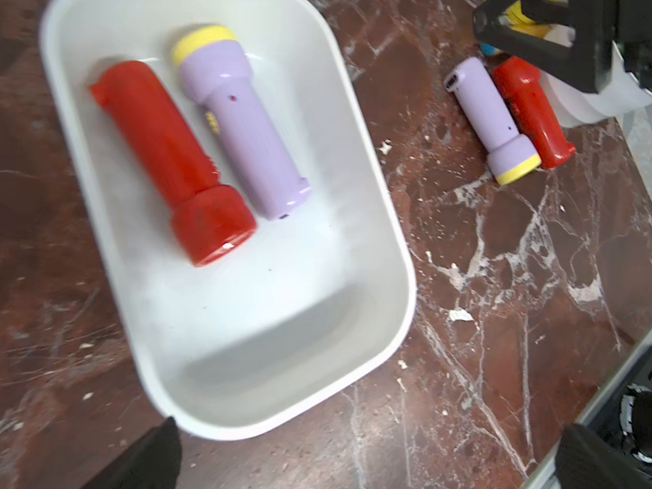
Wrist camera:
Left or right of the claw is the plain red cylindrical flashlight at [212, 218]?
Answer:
left
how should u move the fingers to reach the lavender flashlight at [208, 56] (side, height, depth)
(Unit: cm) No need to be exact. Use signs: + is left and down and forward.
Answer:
[10, -6, 20]
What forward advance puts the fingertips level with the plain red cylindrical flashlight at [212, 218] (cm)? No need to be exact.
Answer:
14
